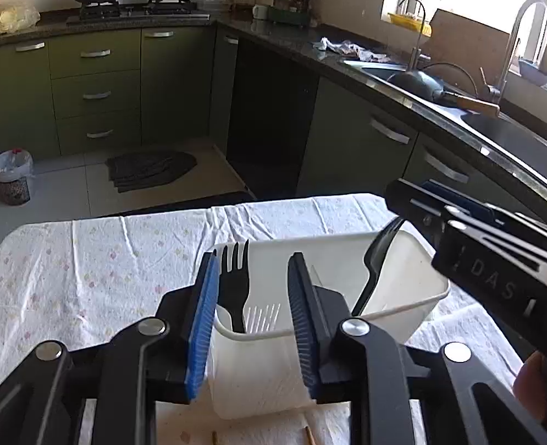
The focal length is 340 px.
Is a white plastic utensil basket visible? Answer yes or no.
yes
Where in the image can you see the black fork? Answer "None" if you can't see it.
(x=236, y=277)
how far apart the spot at (x=3, y=186) and the spot at (x=438, y=31)
Use mm. A rough figure will do.
approx. 2117 millimetres
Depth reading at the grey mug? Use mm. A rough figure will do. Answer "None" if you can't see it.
None
